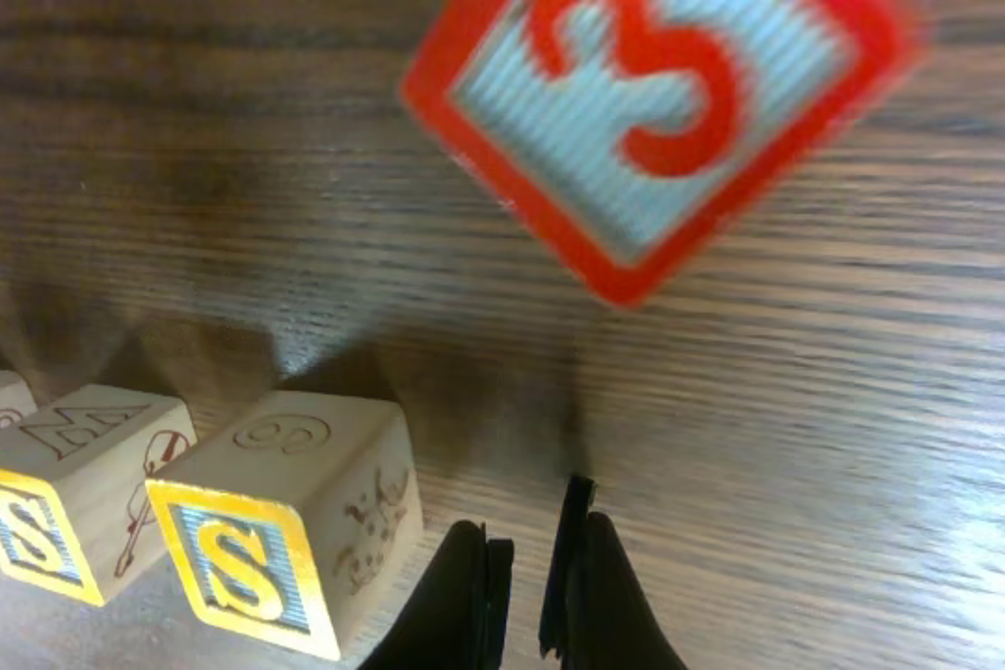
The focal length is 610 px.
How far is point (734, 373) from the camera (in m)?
0.09
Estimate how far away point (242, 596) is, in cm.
9.6
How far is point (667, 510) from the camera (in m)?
0.10
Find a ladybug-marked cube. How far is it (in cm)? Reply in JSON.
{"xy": [287, 509], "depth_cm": 8.5}
